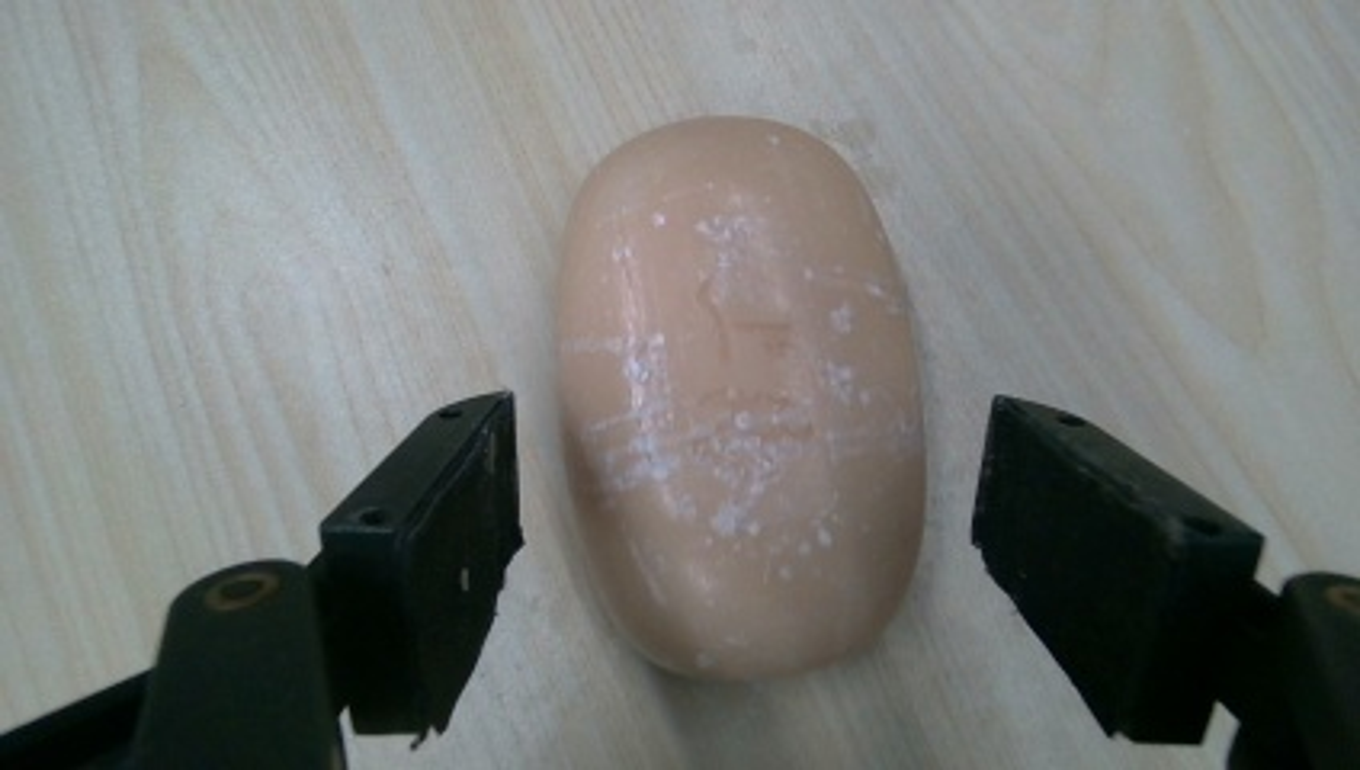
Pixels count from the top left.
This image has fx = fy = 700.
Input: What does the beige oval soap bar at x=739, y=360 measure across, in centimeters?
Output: It measures about 5.6 centimeters.
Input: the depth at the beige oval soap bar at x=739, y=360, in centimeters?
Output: Around 10.5 centimeters.
